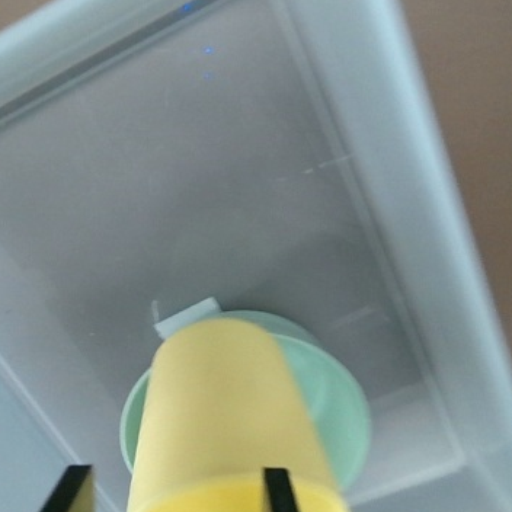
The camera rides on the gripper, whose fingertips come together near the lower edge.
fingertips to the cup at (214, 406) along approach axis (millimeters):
53
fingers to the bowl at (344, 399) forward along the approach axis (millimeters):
127
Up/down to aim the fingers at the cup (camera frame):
up
